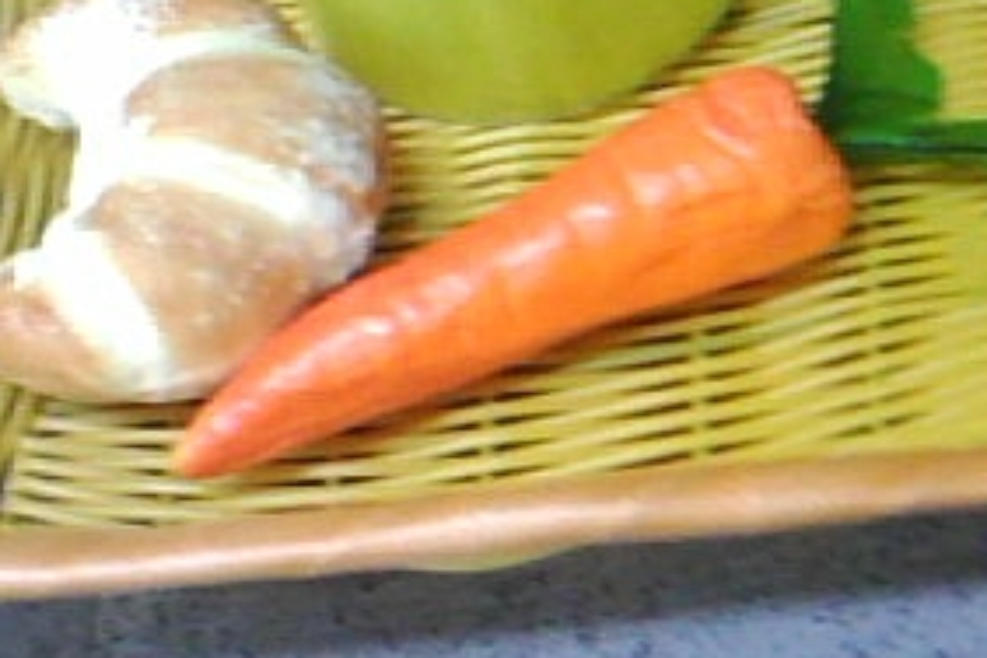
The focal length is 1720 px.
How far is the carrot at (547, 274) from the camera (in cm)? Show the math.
Actual size ~ 14.0 cm
Endpoints: (174, 461), (825, 135)
Size in the image = sqrt((825 - 174)**2 + (461 - 135)**2) = 728 px
Distance = focal length * actual size / size in the image = 1720 * 14.0 / 728 = 33.1 cm
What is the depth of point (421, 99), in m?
0.383
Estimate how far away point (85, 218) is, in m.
0.329
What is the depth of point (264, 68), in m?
0.338
